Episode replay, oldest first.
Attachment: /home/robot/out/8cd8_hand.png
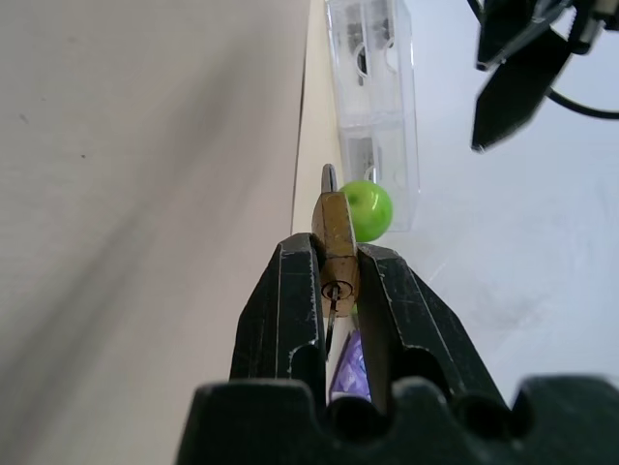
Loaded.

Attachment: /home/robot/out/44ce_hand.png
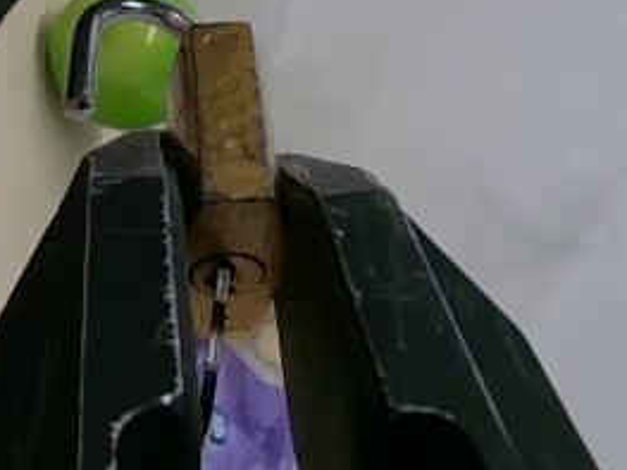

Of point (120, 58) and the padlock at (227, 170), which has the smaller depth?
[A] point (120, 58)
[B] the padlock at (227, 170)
B
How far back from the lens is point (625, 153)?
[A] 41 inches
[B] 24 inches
B
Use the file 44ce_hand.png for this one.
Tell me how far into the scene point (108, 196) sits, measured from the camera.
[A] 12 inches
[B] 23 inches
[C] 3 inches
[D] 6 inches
C
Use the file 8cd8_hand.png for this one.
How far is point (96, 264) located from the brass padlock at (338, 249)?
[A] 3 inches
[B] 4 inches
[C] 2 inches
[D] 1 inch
B
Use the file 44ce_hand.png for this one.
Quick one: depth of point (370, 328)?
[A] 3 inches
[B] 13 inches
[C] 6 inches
A
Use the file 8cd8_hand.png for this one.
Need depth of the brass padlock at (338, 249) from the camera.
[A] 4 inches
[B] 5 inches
A
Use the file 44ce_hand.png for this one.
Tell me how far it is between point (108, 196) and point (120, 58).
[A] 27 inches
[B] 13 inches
B
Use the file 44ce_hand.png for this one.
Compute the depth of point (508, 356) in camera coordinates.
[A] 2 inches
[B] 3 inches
B
